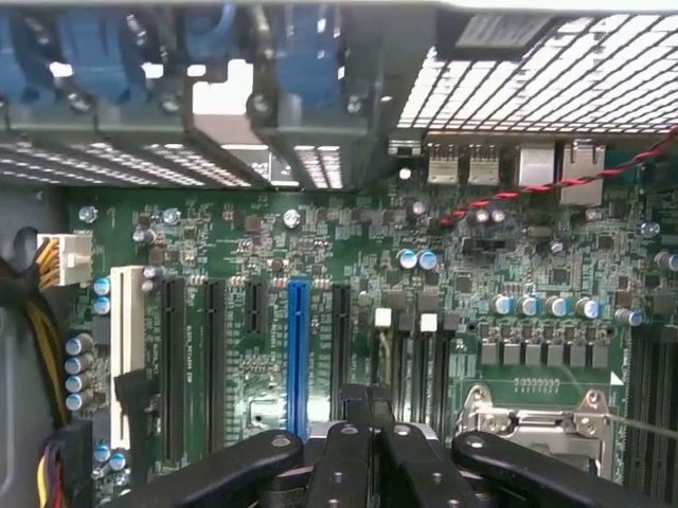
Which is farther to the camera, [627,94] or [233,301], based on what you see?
[233,301]

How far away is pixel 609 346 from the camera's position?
0.200 meters

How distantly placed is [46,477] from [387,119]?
0.205 m

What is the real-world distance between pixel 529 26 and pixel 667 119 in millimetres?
118

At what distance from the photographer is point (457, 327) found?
0.598 feet

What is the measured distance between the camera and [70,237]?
0.613ft

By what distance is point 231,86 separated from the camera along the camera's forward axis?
0.300ft

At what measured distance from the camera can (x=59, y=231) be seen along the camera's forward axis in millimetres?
203

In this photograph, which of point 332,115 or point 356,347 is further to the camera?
point 356,347

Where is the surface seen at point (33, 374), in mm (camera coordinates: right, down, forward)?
(-143, 54, 193)

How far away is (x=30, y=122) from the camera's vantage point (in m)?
0.094

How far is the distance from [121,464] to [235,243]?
12.1cm

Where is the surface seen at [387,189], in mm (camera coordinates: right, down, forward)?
(24, -33, 200)

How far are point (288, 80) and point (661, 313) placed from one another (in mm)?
207

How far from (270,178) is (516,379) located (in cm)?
15.0

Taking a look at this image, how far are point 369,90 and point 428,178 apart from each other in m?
0.099

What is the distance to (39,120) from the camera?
9.3 cm

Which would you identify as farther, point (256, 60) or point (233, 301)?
point (233, 301)

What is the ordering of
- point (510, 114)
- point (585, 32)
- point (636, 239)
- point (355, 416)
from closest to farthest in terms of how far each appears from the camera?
1. point (585, 32)
2. point (355, 416)
3. point (510, 114)
4. point (636, 239)

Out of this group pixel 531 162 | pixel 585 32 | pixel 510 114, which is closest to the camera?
pixel 585 32

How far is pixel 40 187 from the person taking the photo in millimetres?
194

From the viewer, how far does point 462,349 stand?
20.2 cm

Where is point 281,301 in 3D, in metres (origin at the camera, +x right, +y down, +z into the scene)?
(-0.028, 0.020, 0.204)
